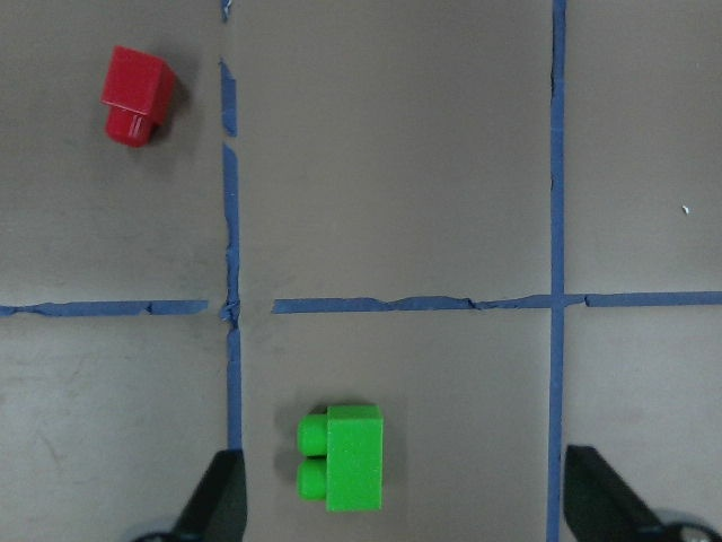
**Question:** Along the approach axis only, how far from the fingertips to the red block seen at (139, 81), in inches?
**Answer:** 7.3 inches

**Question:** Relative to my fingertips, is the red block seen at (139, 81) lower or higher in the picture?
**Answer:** higher

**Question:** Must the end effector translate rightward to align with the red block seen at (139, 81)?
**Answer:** nope

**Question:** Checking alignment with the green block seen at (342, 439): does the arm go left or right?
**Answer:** left

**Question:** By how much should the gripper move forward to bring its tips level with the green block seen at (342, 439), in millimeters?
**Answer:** 184 millimeters

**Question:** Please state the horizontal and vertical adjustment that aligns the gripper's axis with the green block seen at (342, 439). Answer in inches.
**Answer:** left by 1.0 inches, down by 3.0 inches

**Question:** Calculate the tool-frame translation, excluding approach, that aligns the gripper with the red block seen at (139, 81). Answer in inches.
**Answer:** left by 6.0 inches, up by 6.2 inches

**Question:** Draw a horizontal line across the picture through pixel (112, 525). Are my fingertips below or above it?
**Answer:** above

